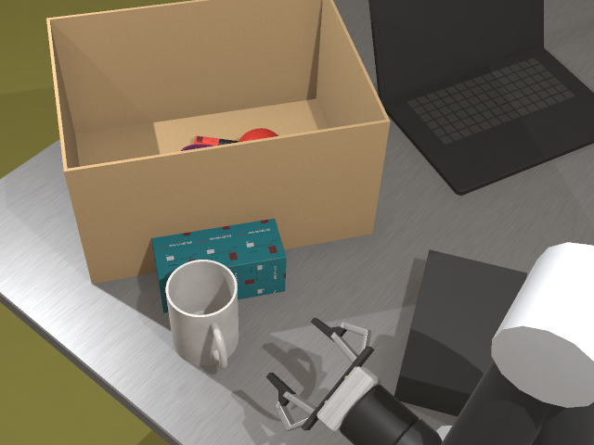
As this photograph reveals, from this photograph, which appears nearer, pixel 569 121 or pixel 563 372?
pixel 563 372

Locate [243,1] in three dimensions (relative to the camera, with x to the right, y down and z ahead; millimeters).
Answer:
(-77, -319, 1245)

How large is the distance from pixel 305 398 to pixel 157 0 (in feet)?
7.045

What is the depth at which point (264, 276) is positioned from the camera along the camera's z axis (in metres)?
1.135

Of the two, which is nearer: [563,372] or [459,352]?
[563,372]

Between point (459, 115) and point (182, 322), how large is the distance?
0.617 meters

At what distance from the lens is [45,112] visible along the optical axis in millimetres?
2545

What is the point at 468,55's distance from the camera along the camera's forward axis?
145.3 cm

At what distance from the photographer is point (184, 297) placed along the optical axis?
1102mm

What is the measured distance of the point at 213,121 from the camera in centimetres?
138.1

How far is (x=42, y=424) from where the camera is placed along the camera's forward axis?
1.898 metres

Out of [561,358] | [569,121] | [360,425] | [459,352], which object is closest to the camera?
[561,358]

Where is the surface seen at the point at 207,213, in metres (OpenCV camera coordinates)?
(-0.116, -0.011, 1.121)

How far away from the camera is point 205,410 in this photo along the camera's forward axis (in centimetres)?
105.3

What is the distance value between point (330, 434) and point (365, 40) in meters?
0.768

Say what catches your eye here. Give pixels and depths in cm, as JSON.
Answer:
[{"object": "mug", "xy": [203, 297], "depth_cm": 112.0}]

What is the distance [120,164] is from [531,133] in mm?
688

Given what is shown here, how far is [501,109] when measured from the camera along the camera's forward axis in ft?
4.624
